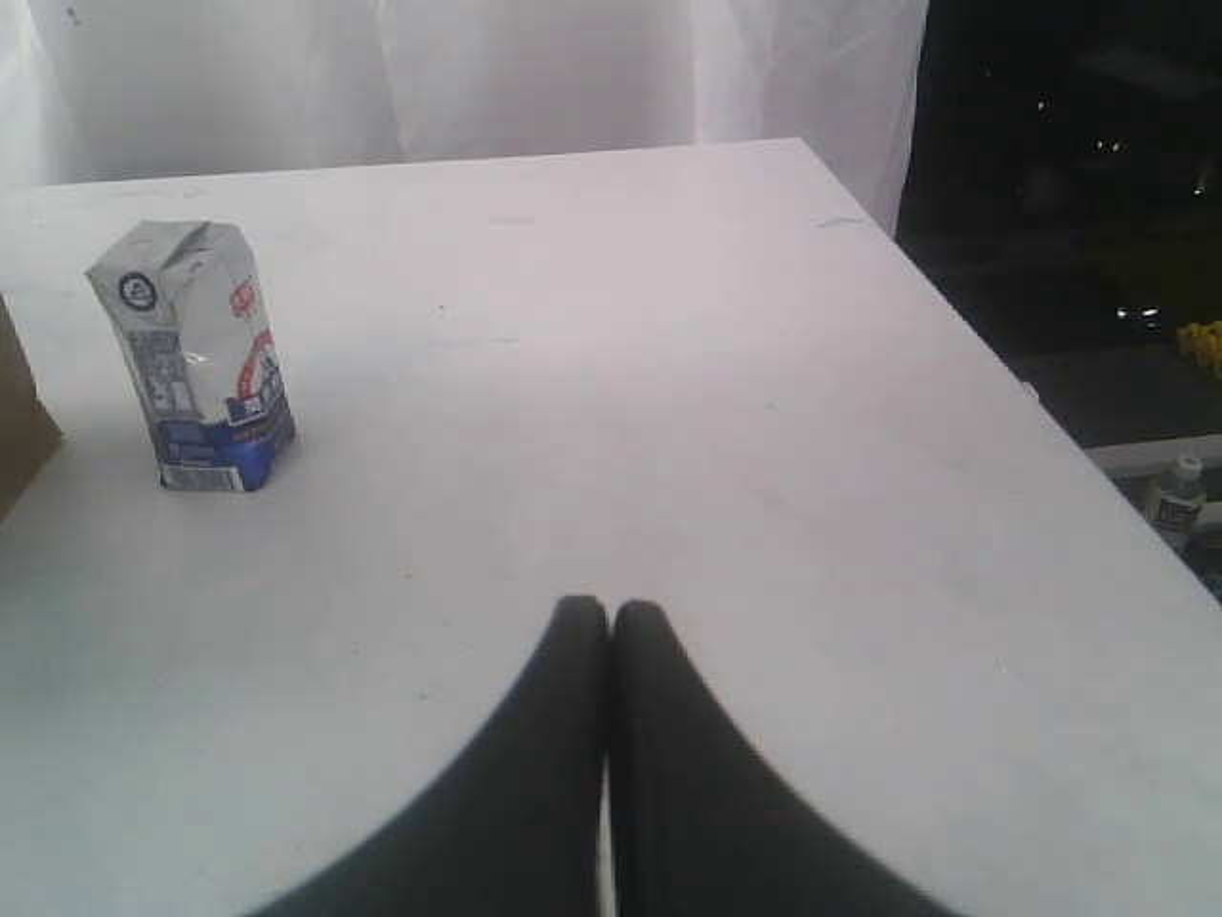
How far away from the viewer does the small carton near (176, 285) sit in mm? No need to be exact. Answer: 344mm
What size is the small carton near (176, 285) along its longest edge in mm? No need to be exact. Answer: 113mm
